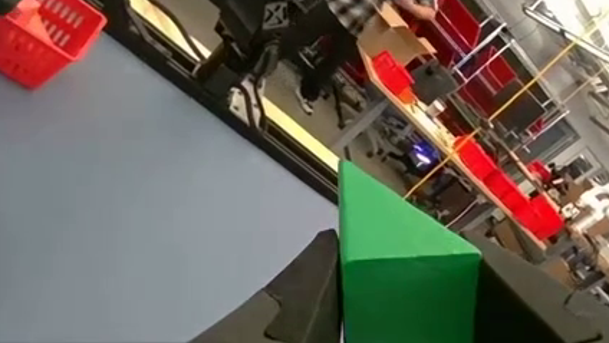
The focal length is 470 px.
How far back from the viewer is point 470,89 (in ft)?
13.427

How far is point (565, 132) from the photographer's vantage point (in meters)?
4.356

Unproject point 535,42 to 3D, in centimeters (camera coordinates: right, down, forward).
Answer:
(226.3, -127.2, 432.7)

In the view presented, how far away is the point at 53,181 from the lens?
384 mm

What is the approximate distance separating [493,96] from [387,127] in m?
1.074

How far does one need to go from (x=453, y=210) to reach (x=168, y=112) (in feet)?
12.280

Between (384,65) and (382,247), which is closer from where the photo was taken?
(382,247)

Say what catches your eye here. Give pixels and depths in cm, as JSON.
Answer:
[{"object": "green wedge", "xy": [408, 286], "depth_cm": 8.7}]

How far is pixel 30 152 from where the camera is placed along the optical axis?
1.269 ft

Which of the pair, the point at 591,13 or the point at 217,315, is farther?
the point at 591,13

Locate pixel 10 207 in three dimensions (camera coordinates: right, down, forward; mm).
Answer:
(-203, 25, 343)

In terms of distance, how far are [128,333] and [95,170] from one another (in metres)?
0.155

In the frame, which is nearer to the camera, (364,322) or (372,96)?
(364,322)

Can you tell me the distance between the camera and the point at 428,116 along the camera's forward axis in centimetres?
275.4

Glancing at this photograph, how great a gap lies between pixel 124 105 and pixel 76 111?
0.067 m

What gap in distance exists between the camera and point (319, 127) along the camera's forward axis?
11.051 feet

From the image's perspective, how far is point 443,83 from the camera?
276.1 cm

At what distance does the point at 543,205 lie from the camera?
2.826 metres
